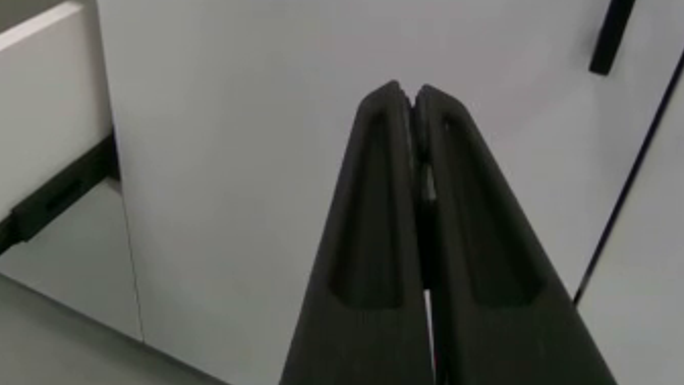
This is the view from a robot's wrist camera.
Checking the spot at column 55, row 310 against the spot at column 524, row 53, the farther from the camera turns out to be the spot at column 55, row 310.
Checking the spot at column 98, row 284 against the spot at column 438, row 21, the farther from the camera turns out to be the spot at column 98, row 284.
Checking the spot at column 39, row 243 against the spot at column 66, row 121, the farther from the camera turns out to be the spot at column 39, row 243.
The spot at column 96, row 273 is at a depth of 734 millimetres.
The straight-line distance between the spot at column 55, row 310 and the spot at column 96, row 273 is 166 millimetres.
